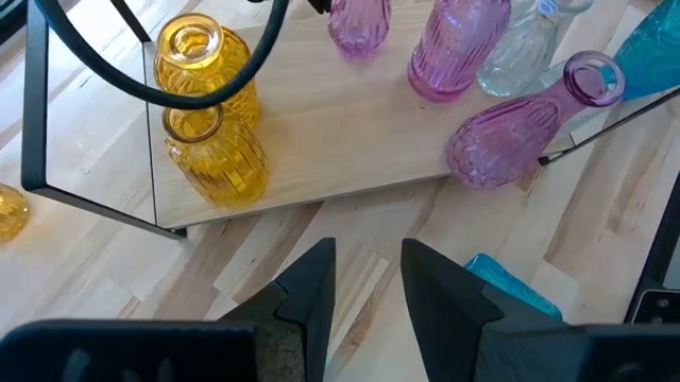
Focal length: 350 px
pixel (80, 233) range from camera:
336 mm
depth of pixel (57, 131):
362 mm
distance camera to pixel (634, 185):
381 mm
